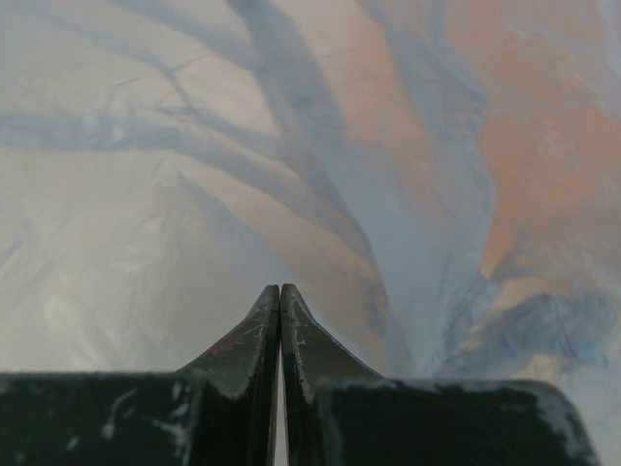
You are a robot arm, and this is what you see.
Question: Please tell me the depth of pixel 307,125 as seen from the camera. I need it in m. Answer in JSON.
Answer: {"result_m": 0.264}

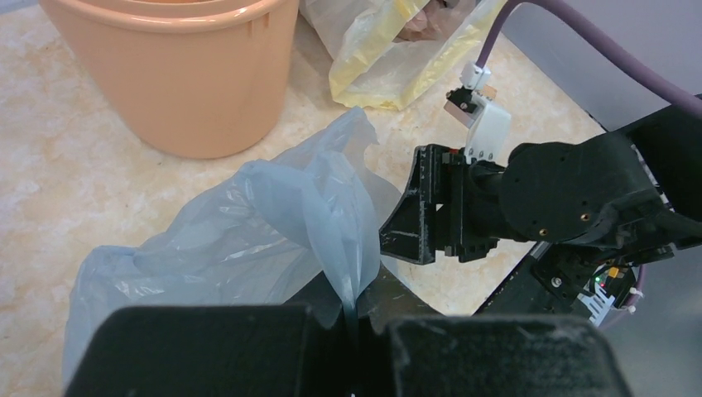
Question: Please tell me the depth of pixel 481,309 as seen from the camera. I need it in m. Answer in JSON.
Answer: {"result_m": 0.467}

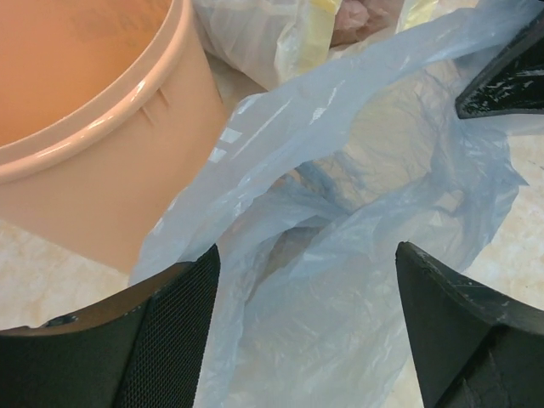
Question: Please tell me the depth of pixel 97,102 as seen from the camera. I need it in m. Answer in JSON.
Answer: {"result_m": 0.214}

